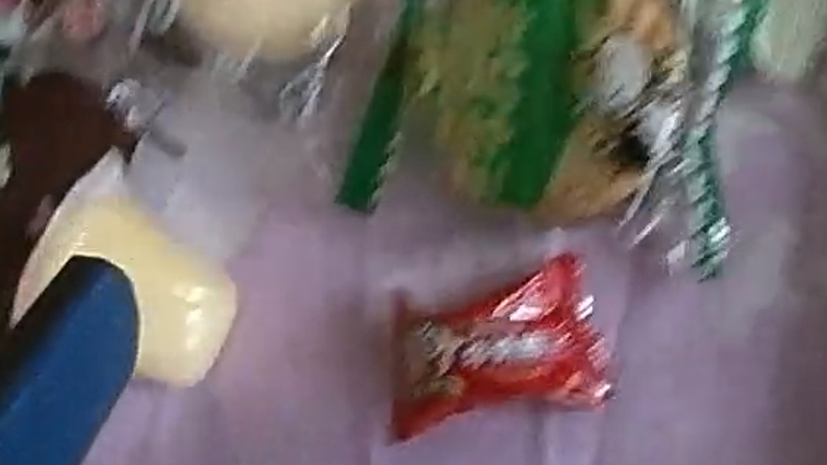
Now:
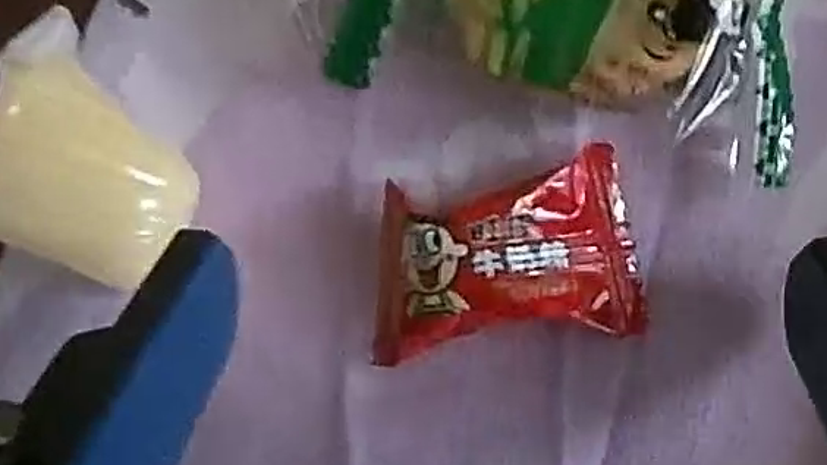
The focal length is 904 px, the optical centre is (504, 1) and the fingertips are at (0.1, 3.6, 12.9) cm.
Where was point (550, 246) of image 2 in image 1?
[529, 337]
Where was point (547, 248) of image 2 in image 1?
[527, 339]
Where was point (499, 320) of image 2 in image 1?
[490, 399]
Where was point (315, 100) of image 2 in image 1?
[332, 225]
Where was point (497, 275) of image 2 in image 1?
[486, 362]
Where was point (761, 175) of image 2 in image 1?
[700, 272]
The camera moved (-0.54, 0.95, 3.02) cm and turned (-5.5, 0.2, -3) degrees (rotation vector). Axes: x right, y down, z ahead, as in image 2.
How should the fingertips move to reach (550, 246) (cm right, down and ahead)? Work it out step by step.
Same point in image 1: (529, 337)
Lens distortion: small
Corrected for the turn = (529, 337) rotated by (5.5, -0.2, 3) degrees = (510, 242)
Shift in x = 510 - 550 = -40 px
Pixels from centre = 510 - 504 = 6 px
Depth = (focal length · move right - pixels from centre · move ahead) / shift = (904 · (-0.54) - 6 · 3.02) / (-40) = (-488.16 - 18.12) / (-40) = -506.28 / (-40) = 12.7 cm
Right of the camera = (x - centre x) · depth / focal length = (550 - 504) · 12.7 / 904 = 0.6 cm
Down from the camera = (y - centre y) · depth / focal length = (246 - 1) · 12.7 / 904 = 3.4 cm
From the fingertips = (right, down, depth) - fingertips = (0.6, 3.4, 12.7) - (0.1, 3.6, 12.9) = (0.5, -0.2, -0.2) cm
Is that point where the fingertips would close? yes
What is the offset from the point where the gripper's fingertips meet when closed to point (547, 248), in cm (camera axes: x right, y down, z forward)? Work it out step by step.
Same point in image 1: (527, 339)
Lens distortion: significant, but it mostly cancels in the depth
Corrected for the turn = (527, 339) rotated by (5.5, -0.2, 3) degrees = (508, 244)
Shift in x = 508 - 547 = -39 px
Pixels from centre = 508 - 504 = 4 px
Depth = (focal length · move right - pixels from centre · move ahead) / shift = (904 · (-0.54) - 4 · 3.02) / (-39) = (-488.16 - 12.08) / (-39) = -500.24 / (-39) = 12.8 cm
Right of the camera = (x - centre x) · depth / focal length = (547 - 504) · 12.8 / 904 = 0.6 cm
Down from the camera = (y - centre y) · depth / focal length = (248 - 1) · 12.8 / 904 = 3.5 cm
From the fingertips = (right, down, depth) - fingertips = (0.6, 3.5, 12.8) - (0.1, 3.6, 12.9) = (0.5, -0.1, -0.1) cm
Is that point where the fingertips would close? yes
